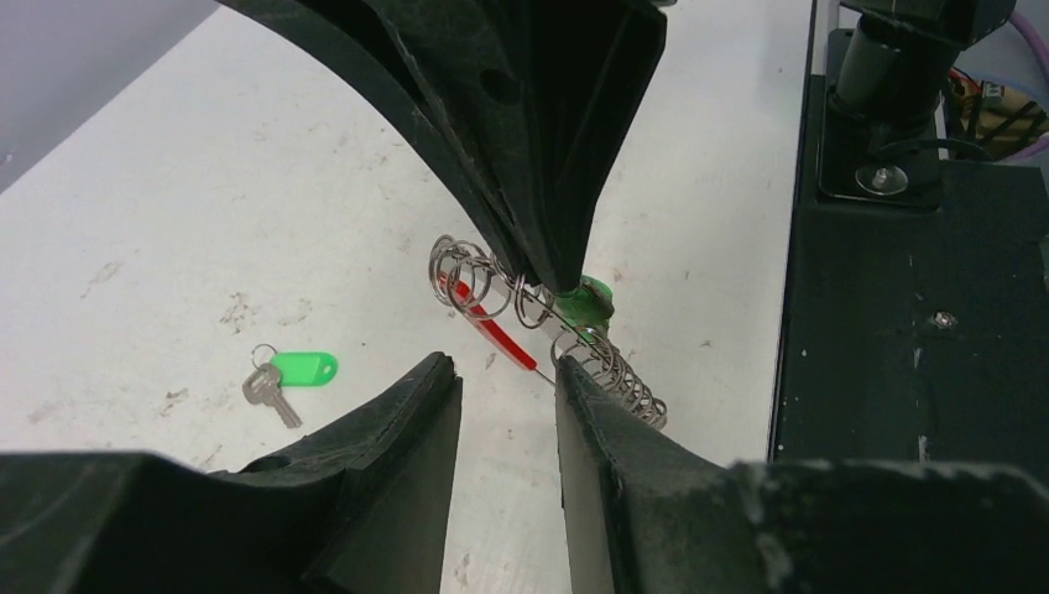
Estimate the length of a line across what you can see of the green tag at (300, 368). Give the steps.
Real span ≈ 3.9 cm
Edges: (278, 368), (337, 368)
Apparent span = 337 − 278 = 59 px
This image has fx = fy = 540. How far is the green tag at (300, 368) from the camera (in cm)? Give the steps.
Distance = focal length × real span / apparent span = 540 × 3.9 / 59 = 35.7 cm
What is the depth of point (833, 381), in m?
0.28
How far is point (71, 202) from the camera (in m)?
0.49
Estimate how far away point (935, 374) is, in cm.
27.3
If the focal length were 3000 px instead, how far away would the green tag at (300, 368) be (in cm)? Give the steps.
Distance = focal length × real span / apparent span = 3000 × 3.9 / 59 = 198.3 cm
